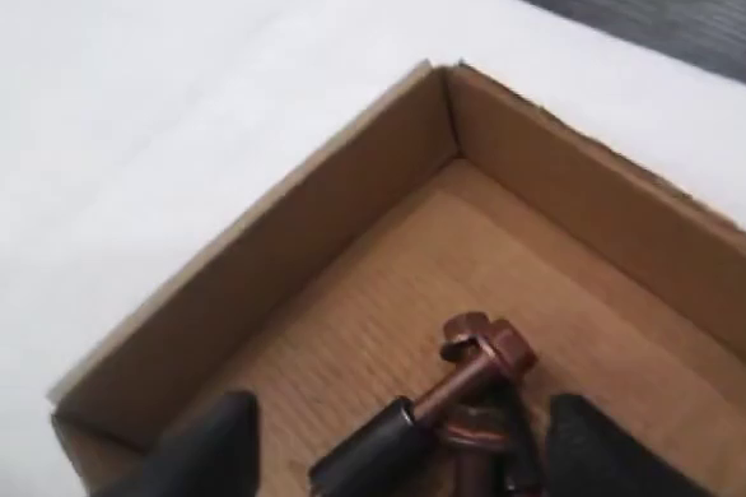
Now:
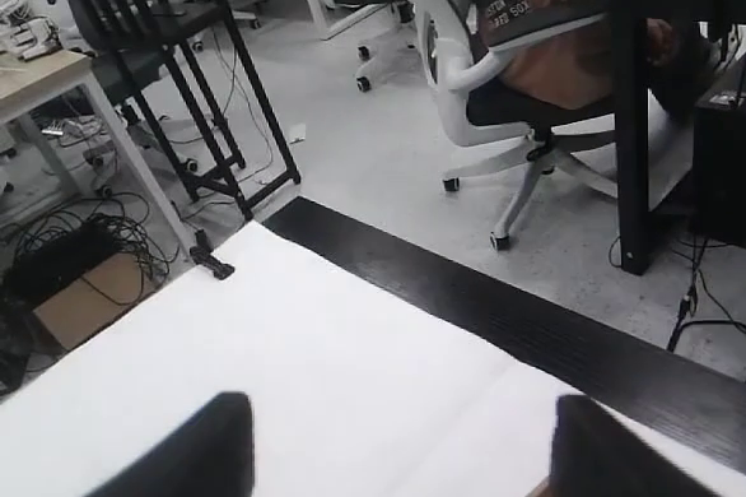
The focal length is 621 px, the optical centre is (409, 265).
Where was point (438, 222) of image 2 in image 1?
out of view
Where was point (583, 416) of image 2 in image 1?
on the gripper
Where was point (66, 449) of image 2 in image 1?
out of view
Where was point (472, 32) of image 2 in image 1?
out of view
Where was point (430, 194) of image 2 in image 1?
out of view
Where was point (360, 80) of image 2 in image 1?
out of view
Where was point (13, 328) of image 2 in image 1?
out of view
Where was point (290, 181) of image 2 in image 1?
out of view
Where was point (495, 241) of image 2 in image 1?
out of view
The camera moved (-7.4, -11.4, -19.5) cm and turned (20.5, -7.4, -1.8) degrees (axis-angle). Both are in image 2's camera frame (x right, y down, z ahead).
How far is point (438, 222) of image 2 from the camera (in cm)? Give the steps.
In image 1: out of view, so can't triangulate
Estimated depth ≈ 203.8 cm
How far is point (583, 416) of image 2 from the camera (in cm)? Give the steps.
In image 1: it moves with the camera, so can't triangulate
Estimated depth ≈ 10.5 cm
